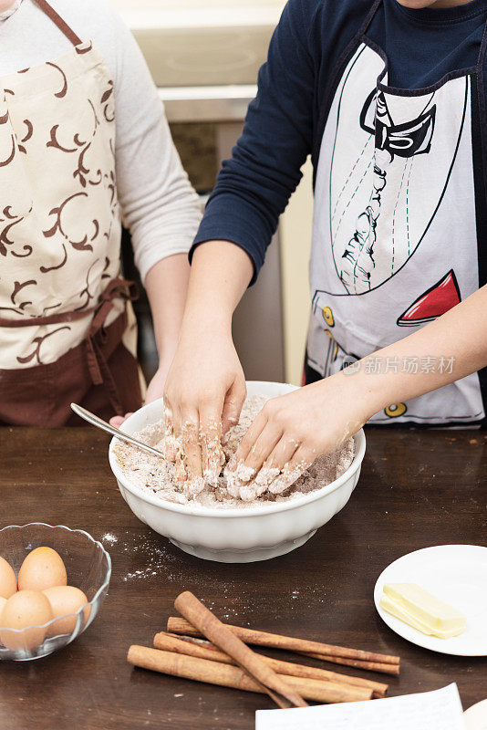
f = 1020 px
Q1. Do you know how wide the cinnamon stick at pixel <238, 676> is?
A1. 1.9 cm.

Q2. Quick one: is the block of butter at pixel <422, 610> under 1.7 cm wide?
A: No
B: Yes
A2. A

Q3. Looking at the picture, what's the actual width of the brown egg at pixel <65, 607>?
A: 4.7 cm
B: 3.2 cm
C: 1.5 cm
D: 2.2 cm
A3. A

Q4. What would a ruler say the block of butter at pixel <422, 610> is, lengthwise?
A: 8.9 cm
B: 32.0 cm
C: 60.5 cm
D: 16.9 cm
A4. A

